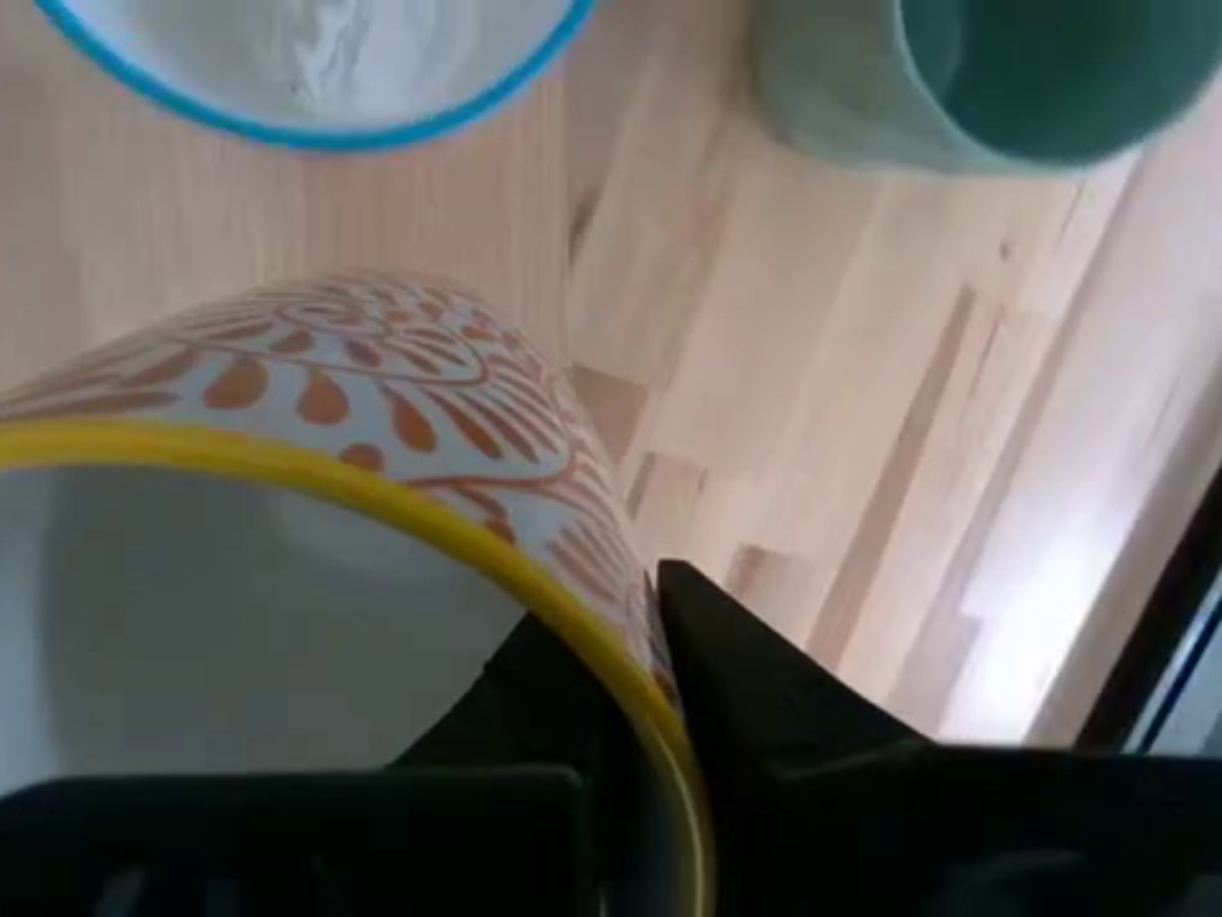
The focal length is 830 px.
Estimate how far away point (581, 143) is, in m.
0.261
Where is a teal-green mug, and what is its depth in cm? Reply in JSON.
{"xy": [1073, 52], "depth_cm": 21.5}
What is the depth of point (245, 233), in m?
0.211
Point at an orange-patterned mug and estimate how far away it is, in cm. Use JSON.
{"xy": [194, 571], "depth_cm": 13.7}
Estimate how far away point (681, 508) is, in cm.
30.0
